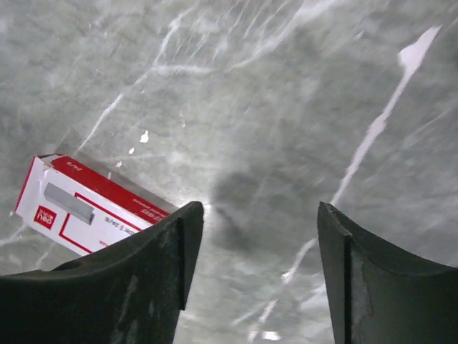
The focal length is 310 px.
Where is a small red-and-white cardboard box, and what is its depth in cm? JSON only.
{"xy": [75, 206], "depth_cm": 15.4}
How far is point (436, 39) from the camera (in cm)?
13.7
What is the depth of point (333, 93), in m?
0.146
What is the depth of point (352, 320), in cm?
9.2
